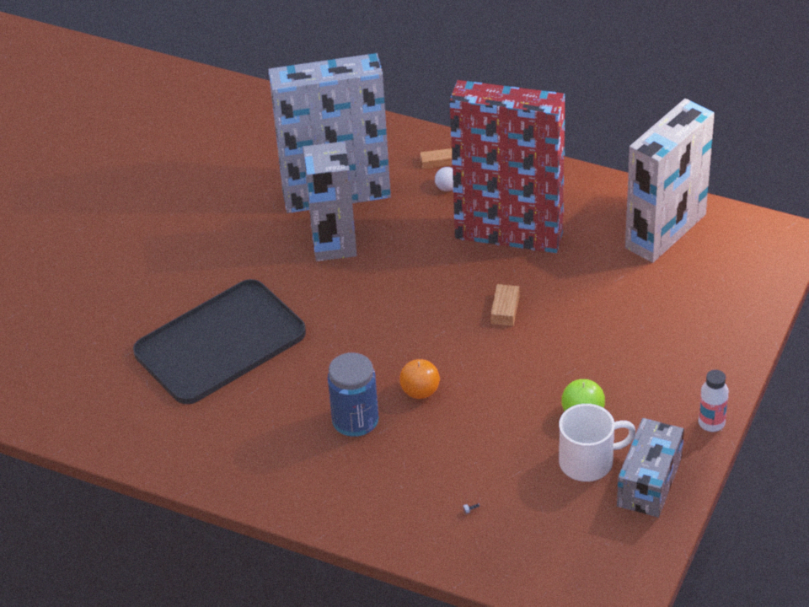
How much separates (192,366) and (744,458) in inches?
55.57

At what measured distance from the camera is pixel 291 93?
348.2 cm

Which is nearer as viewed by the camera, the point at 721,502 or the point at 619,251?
the point at 619,251

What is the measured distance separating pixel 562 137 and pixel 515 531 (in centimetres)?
68.9

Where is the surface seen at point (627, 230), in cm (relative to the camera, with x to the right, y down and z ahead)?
(38.1, -12.5, 353.9)

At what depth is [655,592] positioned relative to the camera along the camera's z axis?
3.059m

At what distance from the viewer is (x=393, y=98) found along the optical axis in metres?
5.193

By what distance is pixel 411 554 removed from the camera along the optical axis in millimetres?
3128

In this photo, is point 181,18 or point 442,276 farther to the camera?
point 181,18

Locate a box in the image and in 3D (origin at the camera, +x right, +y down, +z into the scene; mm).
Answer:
[668, 179], at (439, -205, 3439)

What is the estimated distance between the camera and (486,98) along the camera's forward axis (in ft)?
11.098

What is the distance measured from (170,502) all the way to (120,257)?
0.562 m

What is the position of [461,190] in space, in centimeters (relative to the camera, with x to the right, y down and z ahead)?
(9.7, -19.3, 352.0)

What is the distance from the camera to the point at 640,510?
10.368 feet

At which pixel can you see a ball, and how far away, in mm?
[444, 179], 3663 mm

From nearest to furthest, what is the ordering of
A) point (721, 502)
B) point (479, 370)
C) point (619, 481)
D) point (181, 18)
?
point (619, 481) < point (479, 370) < point (721, 502) < point (181, 18)

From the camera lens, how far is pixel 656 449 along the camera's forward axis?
10.363 feet

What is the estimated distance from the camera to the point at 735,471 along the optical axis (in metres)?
4.298

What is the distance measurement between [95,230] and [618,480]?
109.6 cm
